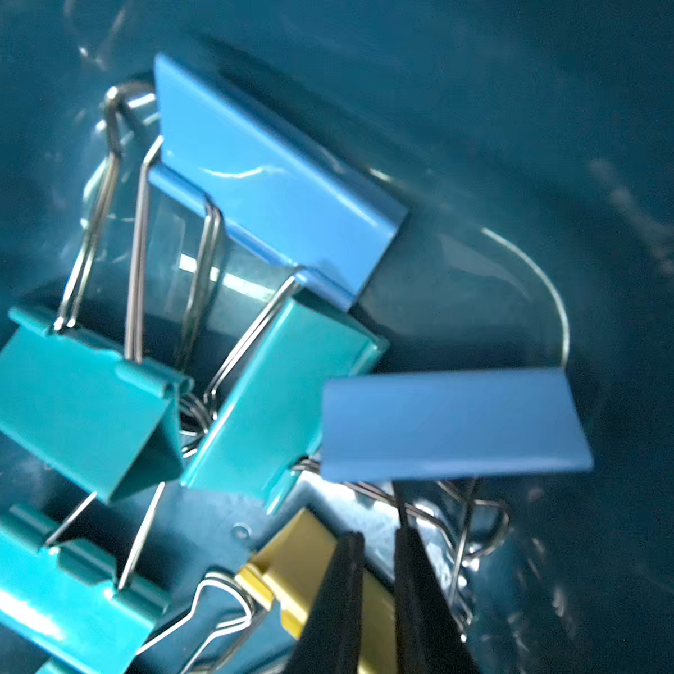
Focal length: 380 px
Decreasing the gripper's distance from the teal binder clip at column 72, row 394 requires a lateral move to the left.
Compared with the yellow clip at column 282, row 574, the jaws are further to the right in the image.
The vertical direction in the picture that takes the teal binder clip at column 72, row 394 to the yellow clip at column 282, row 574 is down.
